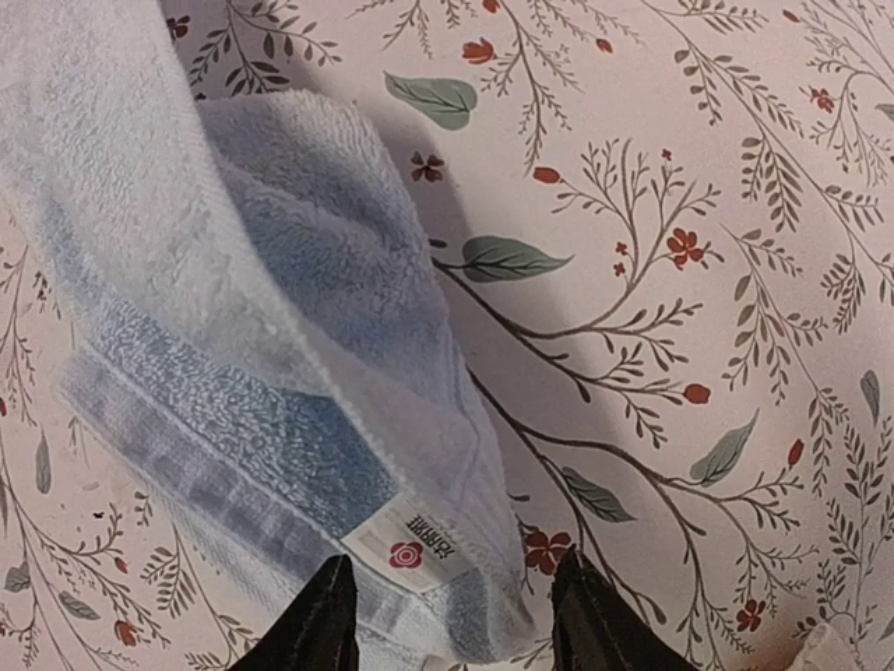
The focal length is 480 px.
Which side border of the image, right or left, has less space between it and the towel seen at (294, 229)? left
To spot the towel seen at (294, 229) near the end of an edge-to-edge sweep of the photo, should the sweep begin at the left or right edge? right
